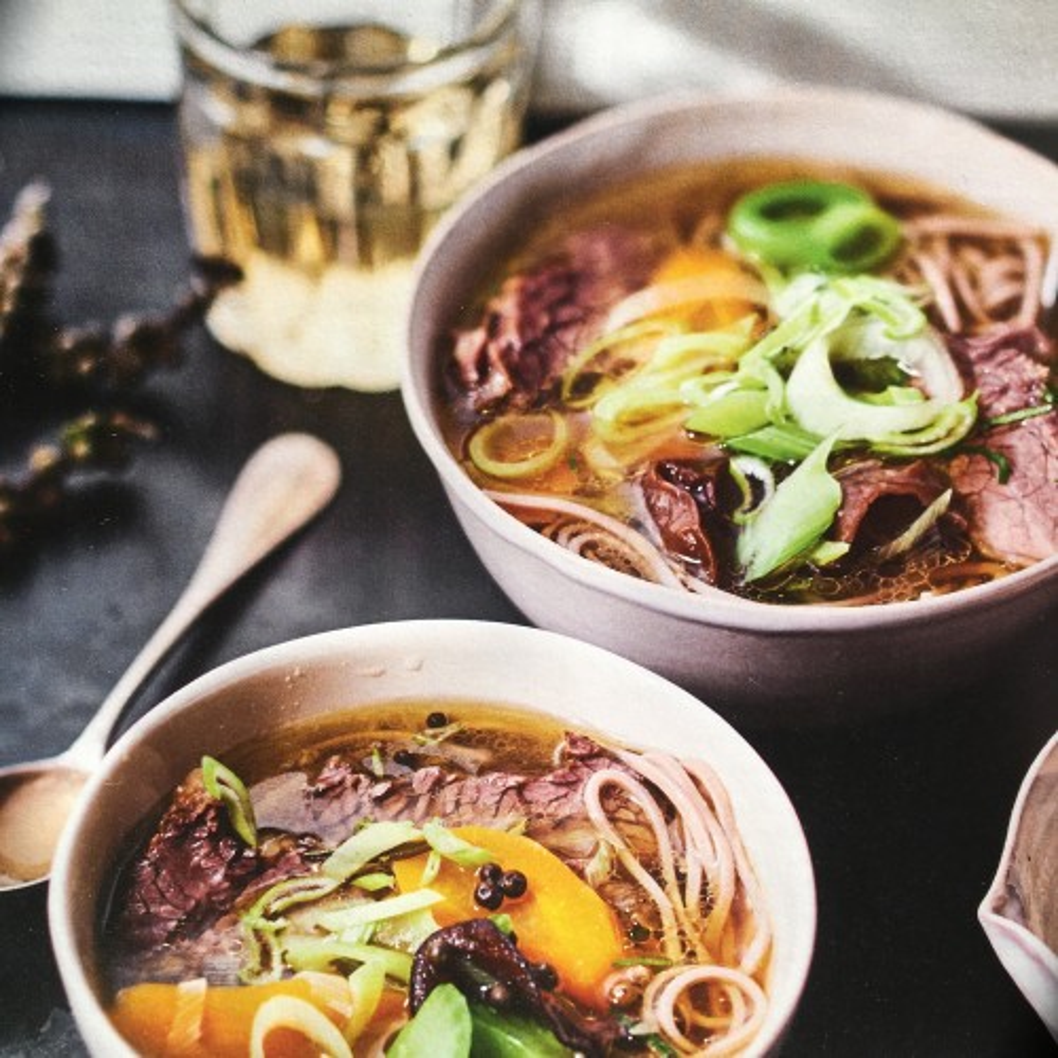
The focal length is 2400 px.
What would a ruler say the scallion ring @ (519, 445) is, lengthwise?
[A] 2.1 cm [B] 1.1 cm [C] 4.0 cm [D] 0.6 cm
=> [A]
In the real world, how long is the green vegetable piece @ (813, 227)?
[A] 3.9 cm [B] 2.0 cm
=> [A]
distance from camera to the spoon handle?
[A] 30.6 cm [B] 52.8 cm
=> [B]
The green vegetable piece @ (813, 227) from the green onion slice @ (790, 517), distance?
[A] 9.6 cm [B] 15.6 cm
=> [A]
Could you tell me how far apart the spoon handle @ (231, 557) and the scallion ring @ (519, 445) really are?
[A] 6.9 cm [B] 32.6 cm [C] 15.0 cm [D] 3.2 cm
=> [A]
